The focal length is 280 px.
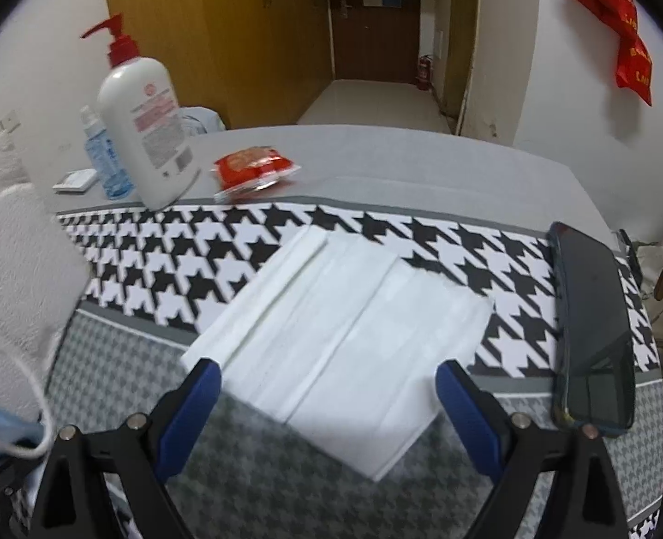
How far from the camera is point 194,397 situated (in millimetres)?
82

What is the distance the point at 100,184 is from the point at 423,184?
435 mm

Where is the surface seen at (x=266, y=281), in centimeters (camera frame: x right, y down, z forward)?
(-3.8, 0.7, 16.2)

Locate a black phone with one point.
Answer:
[595, 329]

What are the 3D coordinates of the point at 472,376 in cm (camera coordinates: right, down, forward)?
(7.3, 5.4, 12.6)

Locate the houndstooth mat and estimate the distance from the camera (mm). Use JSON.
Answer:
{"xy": [166, 255], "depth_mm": 193}

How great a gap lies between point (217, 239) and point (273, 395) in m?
0.13

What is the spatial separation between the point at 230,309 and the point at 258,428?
0.07 m

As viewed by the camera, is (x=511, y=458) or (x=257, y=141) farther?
(x=257, y=141)

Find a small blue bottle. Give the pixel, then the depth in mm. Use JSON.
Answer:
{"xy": [106, 153], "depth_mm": 227}

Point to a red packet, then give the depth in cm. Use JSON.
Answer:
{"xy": [253, 167], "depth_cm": 21.2}

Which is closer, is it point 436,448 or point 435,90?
point 436,448

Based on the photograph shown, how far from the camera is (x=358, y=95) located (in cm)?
253.1

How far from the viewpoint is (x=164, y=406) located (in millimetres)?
71

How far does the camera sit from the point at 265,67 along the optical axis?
4.553ft

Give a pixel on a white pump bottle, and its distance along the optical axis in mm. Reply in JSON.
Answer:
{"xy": [143, 130], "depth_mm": 174}

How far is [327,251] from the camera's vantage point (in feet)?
0.57

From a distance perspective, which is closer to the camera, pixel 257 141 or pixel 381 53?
pixel 257 141

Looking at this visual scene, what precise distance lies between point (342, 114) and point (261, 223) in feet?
7.86

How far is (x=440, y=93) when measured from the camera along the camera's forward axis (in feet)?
7.14

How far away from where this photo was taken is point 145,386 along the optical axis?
12.9cm

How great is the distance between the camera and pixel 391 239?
187 millimetres
